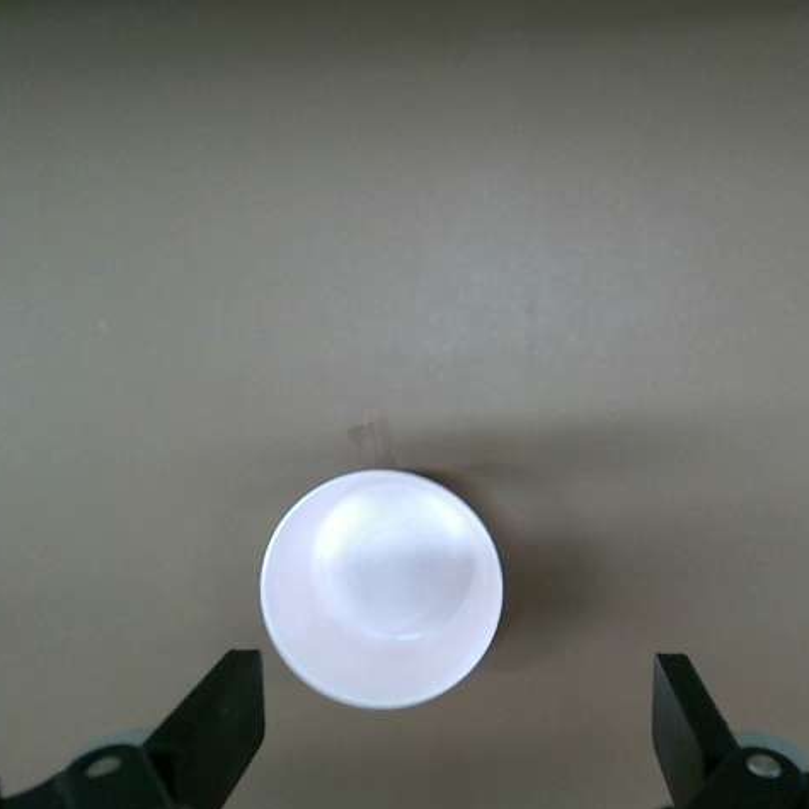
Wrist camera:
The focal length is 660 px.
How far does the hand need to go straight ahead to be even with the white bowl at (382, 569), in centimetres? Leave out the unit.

19.7

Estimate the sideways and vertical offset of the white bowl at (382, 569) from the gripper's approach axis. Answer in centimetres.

left by 5.6; down by 4.0

